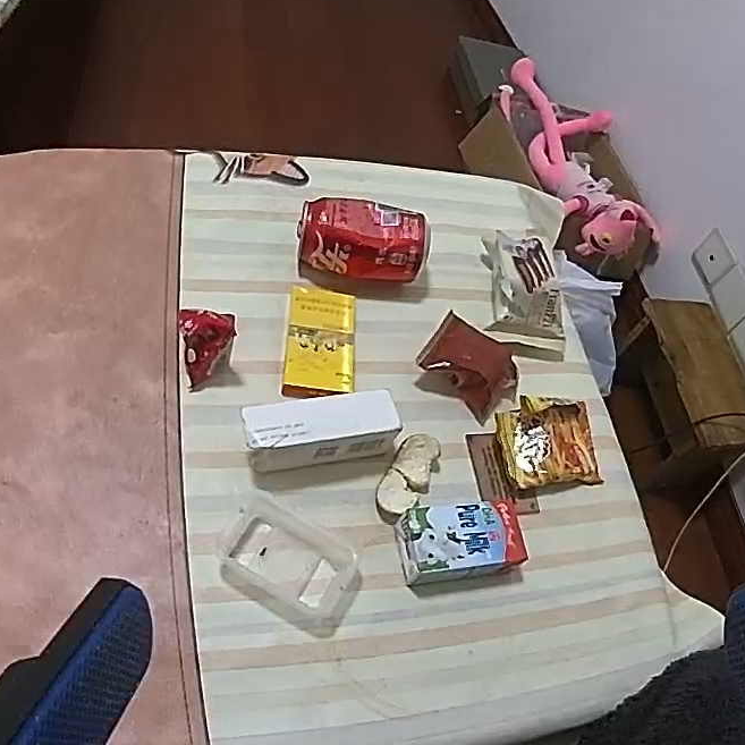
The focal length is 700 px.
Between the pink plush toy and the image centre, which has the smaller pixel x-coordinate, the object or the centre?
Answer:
The centre
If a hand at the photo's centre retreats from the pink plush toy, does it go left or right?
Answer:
Left
